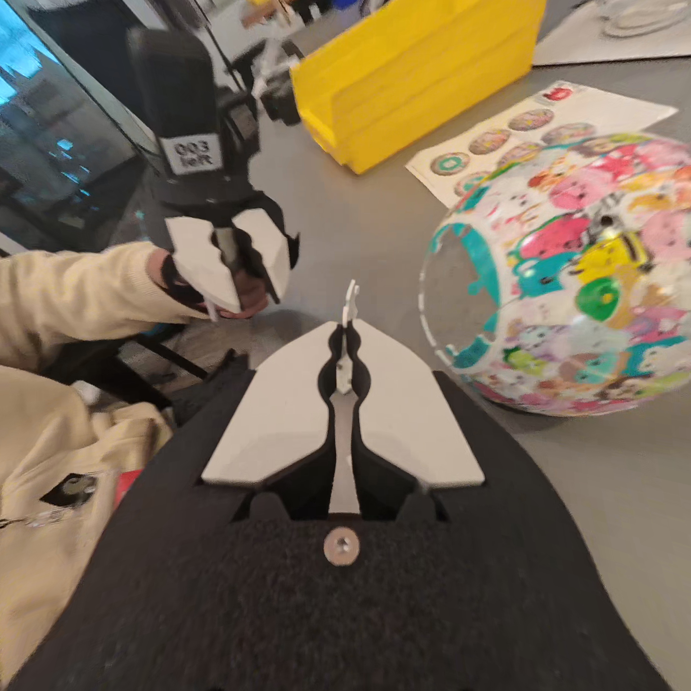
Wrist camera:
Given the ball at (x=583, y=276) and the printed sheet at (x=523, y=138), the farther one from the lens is the printed sheet.
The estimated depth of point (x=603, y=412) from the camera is 0.125 metres.
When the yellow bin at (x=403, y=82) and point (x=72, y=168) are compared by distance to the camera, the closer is the yellow bin at (x=403, y=82).
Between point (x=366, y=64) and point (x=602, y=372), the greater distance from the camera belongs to point (x=366, y=64).
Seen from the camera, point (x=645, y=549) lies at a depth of 0.139 metres.
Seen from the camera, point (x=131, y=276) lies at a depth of 0.318 metres.
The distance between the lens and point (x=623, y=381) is 0.104 metres.
